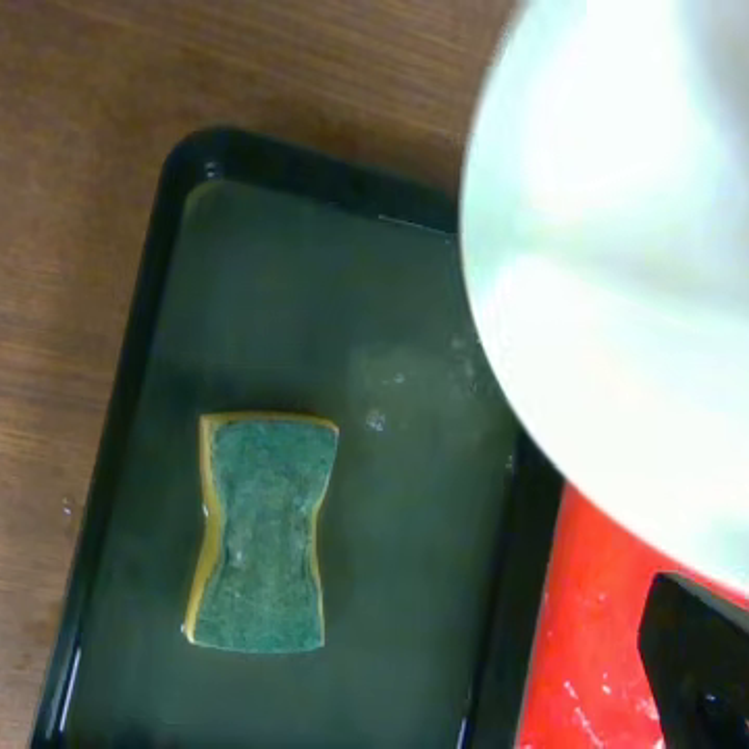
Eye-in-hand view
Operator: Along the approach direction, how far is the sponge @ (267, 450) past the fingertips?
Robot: About 0.159m.
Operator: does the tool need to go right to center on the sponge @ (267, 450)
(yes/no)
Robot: No.
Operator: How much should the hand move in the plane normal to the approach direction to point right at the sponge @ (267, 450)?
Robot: 0.018m to the left and 0.074m down.
